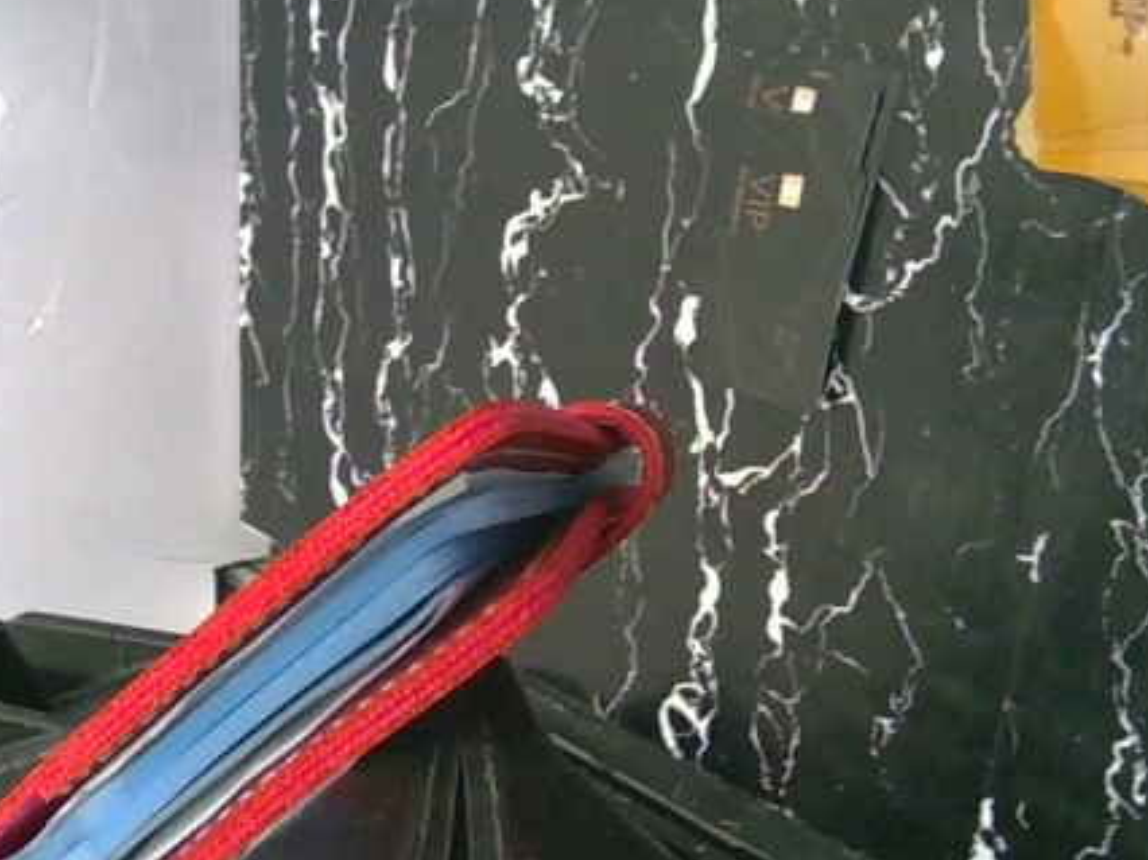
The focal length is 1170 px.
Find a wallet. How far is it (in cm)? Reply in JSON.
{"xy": [432, 570], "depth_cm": 11.5}
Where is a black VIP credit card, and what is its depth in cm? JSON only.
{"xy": [799, 128], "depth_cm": 40.8}
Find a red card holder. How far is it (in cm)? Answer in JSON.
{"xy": [513, 435], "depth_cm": 11.7}
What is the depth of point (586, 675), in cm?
54.4
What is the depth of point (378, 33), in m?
0.584
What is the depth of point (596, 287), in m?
0.500
